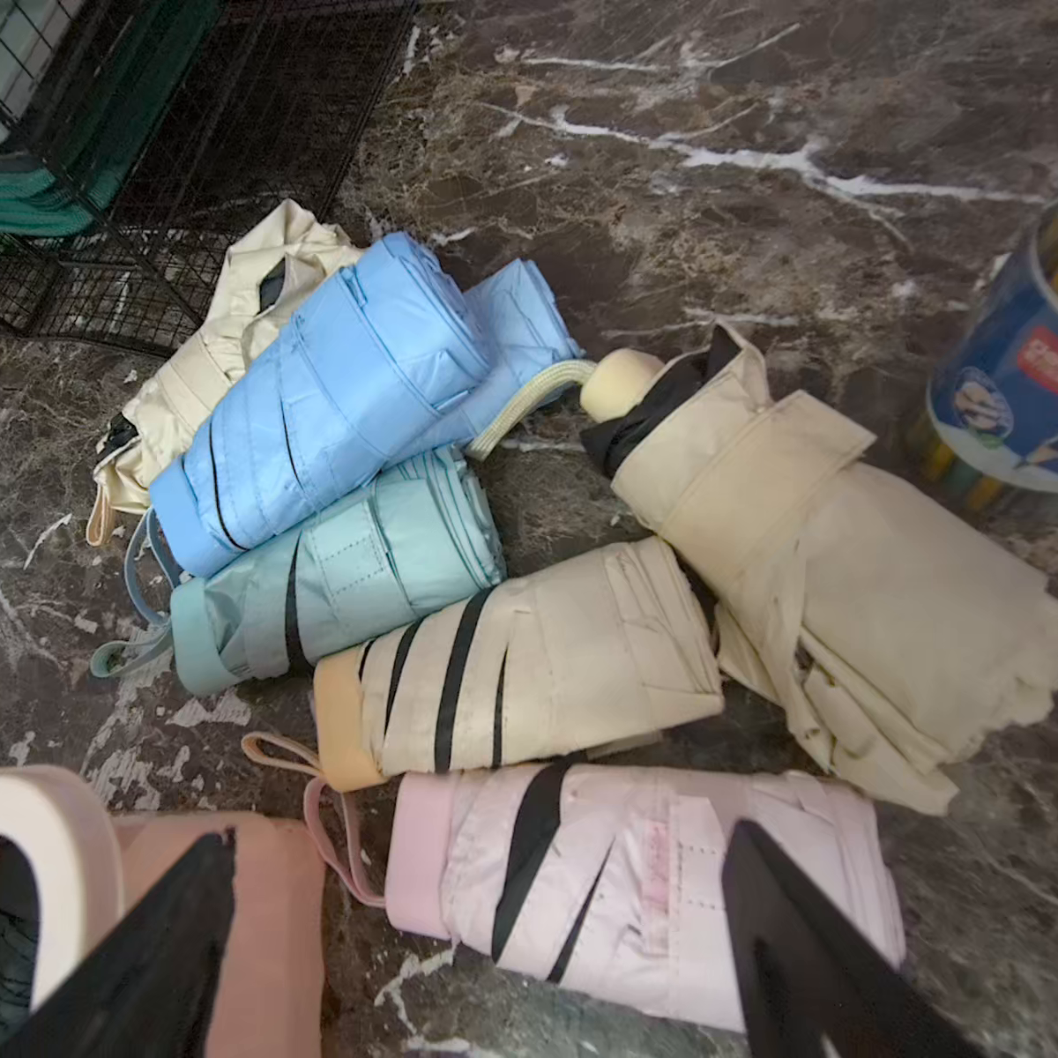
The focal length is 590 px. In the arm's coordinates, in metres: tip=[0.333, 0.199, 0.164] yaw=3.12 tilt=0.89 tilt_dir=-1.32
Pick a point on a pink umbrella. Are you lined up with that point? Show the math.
Pink umbrella: at (662, 879)
Going straight down, the gripper lands at: (571, 832)
Gap right in the image ~ 0.027 m
Gap up in the image ~ -0.011 m
Image right, in the arm's axes = (cos(yaw), sin(yaw)) = (cos(3.12), sin(3.12)) = (-1.000, 0.022)
Image up, in the arm's axes = (-sin(yaw), cos(yaw)) = (-0.022, -1.000)
Move = gap right * image right + gap up * image up = 0.027 * (-1.000, 0.022) + (-0.011) * (-0.022, -1.000) = (-0.027, 0.012) m
Goal = tip + move = (0.333, 0.199) + (-0.027, 0.012) = (0.306, 0.211) m
Length of the move = sqrt((-0.027)**2 + 0.012**2) = 0.030 m
Lined up (within 0.02 m)? 0.030 >= 0.02, so no
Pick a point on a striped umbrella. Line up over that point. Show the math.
Striped umbrella: at (521, 659)
Going straight down, the gripper lands at: (571, 832)
Gap right in the image ~ -0.013 m
Gap up in the image ~ 0.052 m
Image right, in the arm's axes = (cos(yaw), sin(yaw)) = (cos(3.12), sin(3.12)) = (-1.000, 0.022)
Image up, in the arm's axes = (-sin(yaw), cos(yaw)) = (-0.022, -1.000)
Move = gap right * image right + gap up * image up = -0.013 * (-1.000, 0.022) + 0.052 * (-0.022, -1.000) = (0.012, -0.052) m
Goal = tip + move = (0.333, 0.199) + (0.012, -0.052) = (0.345, 0.147) m
Length of the move = sqrt(0.012**2 + (-0.052)**2) = 0.053 m
Already lined up (within 0.02 m)? 0.053 >= 0.02, so no
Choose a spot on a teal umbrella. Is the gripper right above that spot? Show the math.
Teal umbrella: at (340, 566)
Going straight down, the gripper lands at: (571, 832)
Gap right in the image ~ -0.089 m
Gap up in the image ~ 0.092 m
Image right, in the arm's axes = (cos(yaw), sin(yaw)) = (cos(3.12), sin(3.12)) = (-1.000, 0.022)
Image up, in the arm's axes = (-sin(yaw), cos(yaw)) = (-0.022, -1.000)
Move = gap right * image right + gap up * image up = -0.089 * (-1.000, 0.022) + 0.092 * (-0.022, -1.000) = (0.087, -0.094) m
Goal = tip + move = (0.333, 0.199) + (0.087, -0.094) = (0.420, 0.105) m
Length of the move = sqrt(0.087**2 + (-0.094)**2) = 0.128 m
Lined up (within 0.02 m)? 0.128 >= 0.02, so no
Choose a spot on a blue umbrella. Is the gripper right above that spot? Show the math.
Blue umbrella: at (340, 403)
Going straight down, the gripper lands at: (571, 832)
Gap right in the image ~ -0.075 m
Gap up in the image ~ 0.142 m
Image right, in the arm's axes = (cos(yaw), sin(yaw)) = (cos(3.12), sin(3.12)) = (-1.000, 0.022)
Image up, in the arm's axes = (-sin(yaw), cos(yaw)) = (-0.022, -1.000)
Move = gap right * image right + gap up * image up = -0.075 * (-1.000, 0.022) + 0.142 * (-0.022, -1.000) = (0.072, -0.144) m
Goal = tip + move = (0.333, 0.199) + (0.072, -0.144) = (0.405, 0.055) m
Length of the move = sqrt(0.072**2 + (-0.144)**2) = 0.161 m
Lined up (within 0.02 m)? 0.161 >= 0.02, so no
